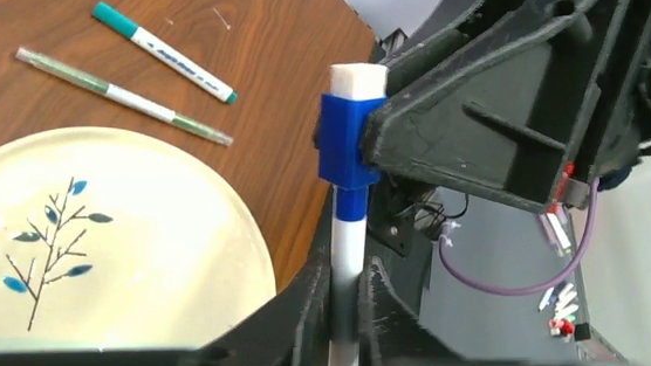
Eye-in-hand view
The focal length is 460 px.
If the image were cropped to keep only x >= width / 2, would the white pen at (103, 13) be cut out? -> yes
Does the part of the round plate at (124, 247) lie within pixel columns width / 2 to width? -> no
